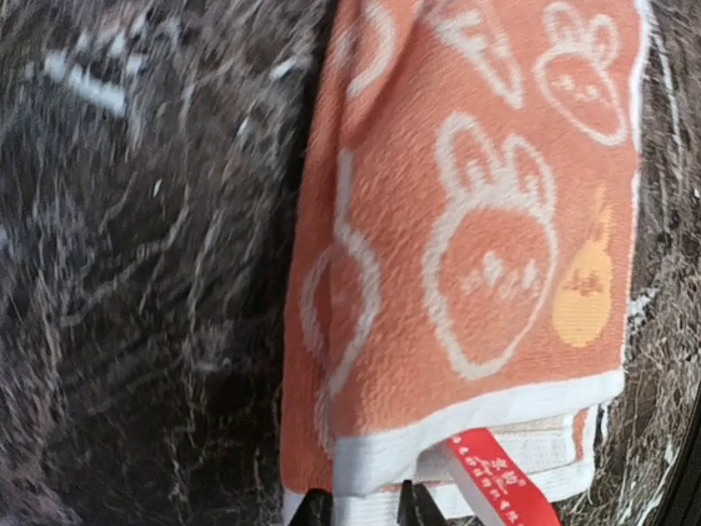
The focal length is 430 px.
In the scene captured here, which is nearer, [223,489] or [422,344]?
[422,344]

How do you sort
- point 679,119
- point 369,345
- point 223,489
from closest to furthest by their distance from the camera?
point 369,345
point 223,489
point 679,119

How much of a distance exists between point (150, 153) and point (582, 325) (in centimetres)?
14.8

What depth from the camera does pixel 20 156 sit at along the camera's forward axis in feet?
0.34

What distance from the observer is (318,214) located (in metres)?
0.11

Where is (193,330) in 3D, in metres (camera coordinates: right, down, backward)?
(-0.046, 0.019, -0.118)

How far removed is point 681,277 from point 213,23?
9.43 inches

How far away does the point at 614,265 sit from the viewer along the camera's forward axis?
0.14 meters

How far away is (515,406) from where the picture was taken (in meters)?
0.11

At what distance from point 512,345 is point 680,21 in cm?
27.5

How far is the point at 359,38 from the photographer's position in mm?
118

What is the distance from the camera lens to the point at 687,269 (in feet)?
0.58

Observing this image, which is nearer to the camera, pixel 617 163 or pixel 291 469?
pixel 291 469

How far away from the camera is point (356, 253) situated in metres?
0.10

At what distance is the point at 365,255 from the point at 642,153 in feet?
0.55

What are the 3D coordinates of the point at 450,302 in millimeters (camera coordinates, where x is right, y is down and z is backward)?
(24, 9, -100)

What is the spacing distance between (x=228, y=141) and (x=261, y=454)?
9.6 centimetres

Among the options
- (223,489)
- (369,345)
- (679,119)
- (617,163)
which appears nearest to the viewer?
(369,345)

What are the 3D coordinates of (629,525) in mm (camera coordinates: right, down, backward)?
(146, 136, -162)

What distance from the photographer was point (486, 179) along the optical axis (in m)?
0.11

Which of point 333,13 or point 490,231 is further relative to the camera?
point 333,13

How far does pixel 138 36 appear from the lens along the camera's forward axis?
0.12m

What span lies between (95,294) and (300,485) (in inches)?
3.12
